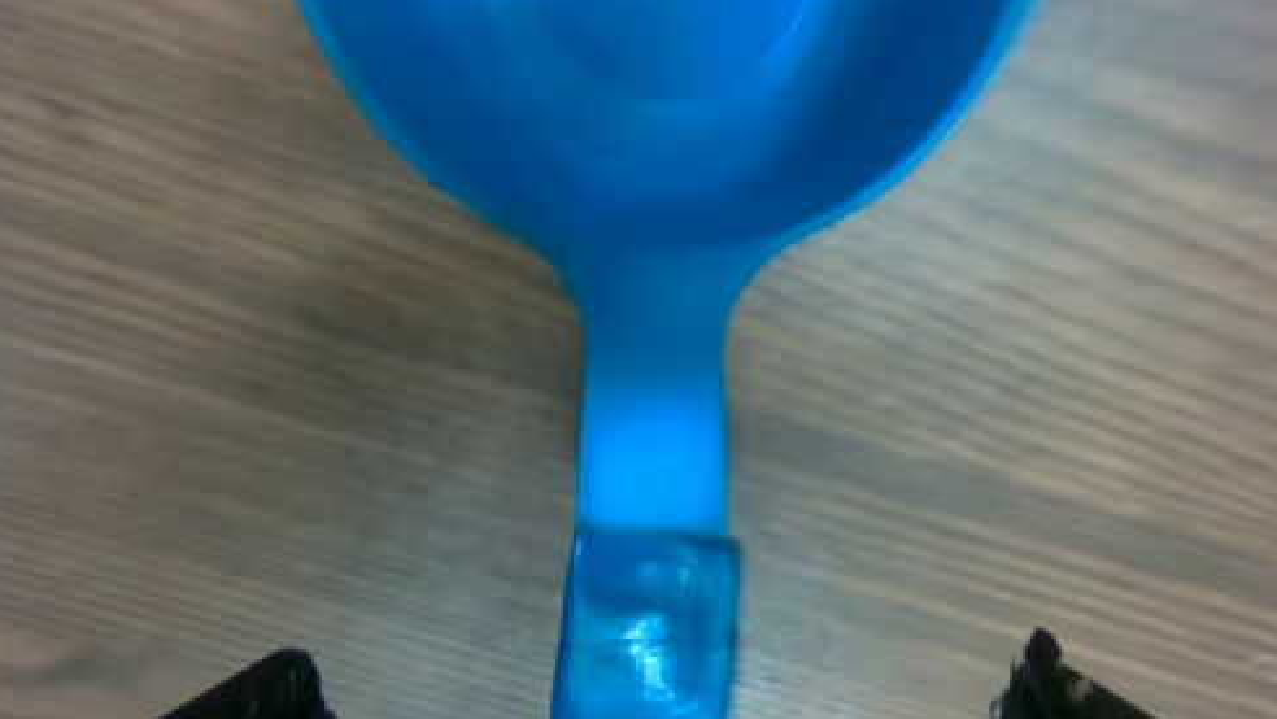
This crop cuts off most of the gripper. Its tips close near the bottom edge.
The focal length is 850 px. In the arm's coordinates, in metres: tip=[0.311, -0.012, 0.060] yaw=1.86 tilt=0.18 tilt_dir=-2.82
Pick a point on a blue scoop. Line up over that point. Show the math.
Blue scoop: pixel (663, 92)
Where the gripper would land: (674, 616)
Error right in the image ~ -0.003 m
Error up in the image ~ 0.070 m
Image right, in the arm's axes = (cos(yaw), sin(yaw)) = (cos(1.86), sin(1.86)) = (-0.285, 0.958)
Image up, in the arm's axes = (-sin(yaw), cos(yaw)) = (-0.958, -0.285)
Move = error right * image right + error up * image up = -0.003 * (-0.285, 0.958) + 0.070 * (-0.958, -0.285) = (-0.066, -0.023) m
Target = tip + move = (0.311, -0.012) + (-0.066, -0.023) = (0.245, -0.035) m
Length of the move = sqrt((-0.066)**2 + (-0.023)**2) = 0.070 m
Lined up before moving (within 0.02 m)? 0.070 >= 0.02, so no
